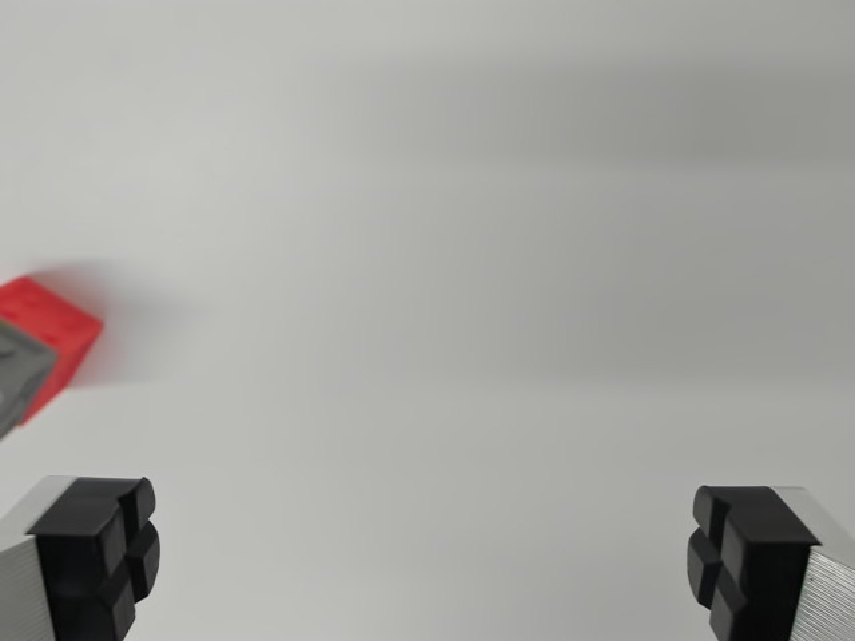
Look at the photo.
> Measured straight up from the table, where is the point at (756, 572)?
32.7 cm
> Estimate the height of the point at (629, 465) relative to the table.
0.0 cm
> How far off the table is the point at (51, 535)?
32.4 cm
